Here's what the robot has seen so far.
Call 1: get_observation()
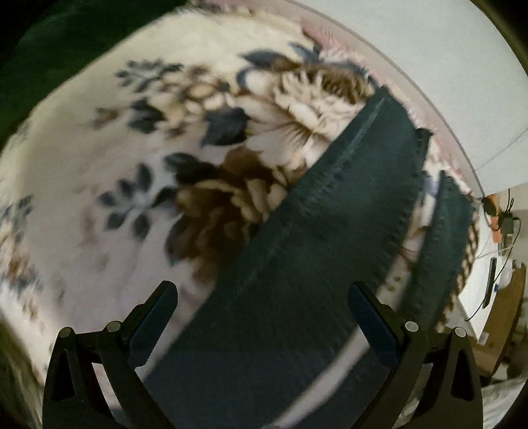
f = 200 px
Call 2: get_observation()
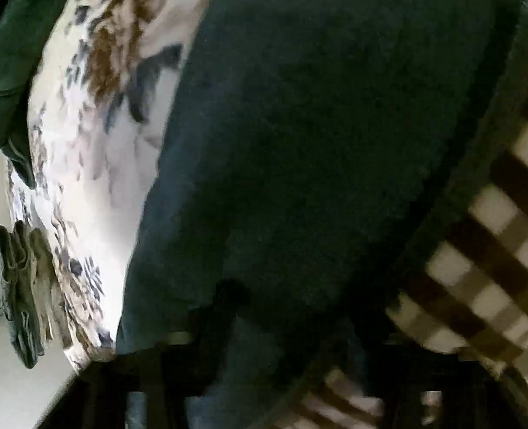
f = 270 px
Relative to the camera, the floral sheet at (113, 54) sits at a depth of 8.7 inches.
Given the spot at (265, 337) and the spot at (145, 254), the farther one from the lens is the spot at (145, 254).
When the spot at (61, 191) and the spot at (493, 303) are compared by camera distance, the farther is the spot at (61, 191).
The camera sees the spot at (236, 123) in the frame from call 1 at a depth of 7.8 inches.
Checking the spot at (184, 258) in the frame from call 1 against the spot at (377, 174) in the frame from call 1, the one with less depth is the spot at (184, 258) in the frame from call 1.
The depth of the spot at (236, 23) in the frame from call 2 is 5.1 inches.
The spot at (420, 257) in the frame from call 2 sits 4.4 inches from the camera.
